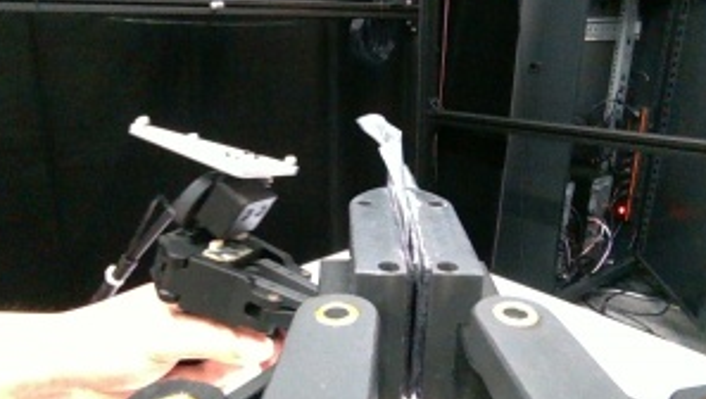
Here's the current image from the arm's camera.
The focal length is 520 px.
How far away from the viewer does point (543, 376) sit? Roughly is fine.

Roughly 0.06 m from the viewpoint.

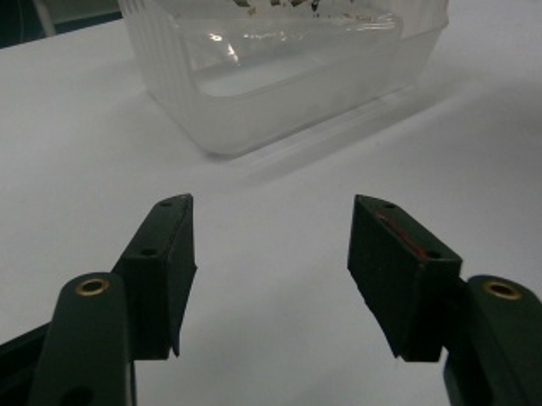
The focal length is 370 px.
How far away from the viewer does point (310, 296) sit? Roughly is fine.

Roughly 0.19 m from the viewpoint.

